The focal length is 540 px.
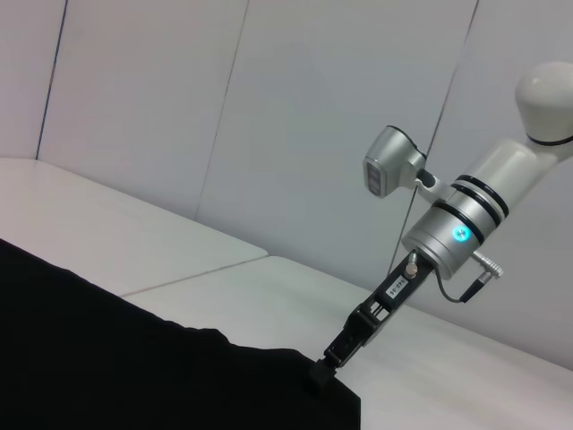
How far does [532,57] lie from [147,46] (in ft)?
2.08

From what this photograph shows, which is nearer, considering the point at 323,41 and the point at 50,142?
the point at 323,41

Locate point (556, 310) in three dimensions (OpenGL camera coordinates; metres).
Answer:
(0.392, -0.131, -0.782)

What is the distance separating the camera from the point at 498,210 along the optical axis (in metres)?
0.48

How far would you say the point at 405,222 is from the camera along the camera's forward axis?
854mm

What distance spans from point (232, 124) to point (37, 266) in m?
0.45

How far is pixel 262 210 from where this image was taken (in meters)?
0.94

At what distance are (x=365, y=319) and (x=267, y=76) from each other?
55.8 centimetres

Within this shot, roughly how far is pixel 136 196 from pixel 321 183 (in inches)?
14.27

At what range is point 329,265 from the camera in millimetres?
904

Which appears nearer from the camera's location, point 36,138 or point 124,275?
point 124,275

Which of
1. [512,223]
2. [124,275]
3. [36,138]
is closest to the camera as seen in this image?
[124,275]

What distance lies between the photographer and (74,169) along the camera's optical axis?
1068mm

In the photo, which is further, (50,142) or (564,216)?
(50,142)

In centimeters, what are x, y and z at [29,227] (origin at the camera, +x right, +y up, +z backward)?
(-32.4, -1.2, -70.9)

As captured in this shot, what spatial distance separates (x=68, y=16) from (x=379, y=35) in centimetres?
59.1

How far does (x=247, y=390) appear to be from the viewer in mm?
449

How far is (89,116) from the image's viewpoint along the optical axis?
3.422ft

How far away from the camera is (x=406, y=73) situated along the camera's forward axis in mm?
830

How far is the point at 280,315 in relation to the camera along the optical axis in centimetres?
65.5

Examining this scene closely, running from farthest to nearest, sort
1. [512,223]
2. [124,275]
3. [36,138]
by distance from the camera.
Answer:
[36,138]
[512,223]
[124,275]

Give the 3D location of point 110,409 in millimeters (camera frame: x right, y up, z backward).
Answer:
(-119, -135, -386)

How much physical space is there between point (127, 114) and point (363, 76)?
442 millimetres
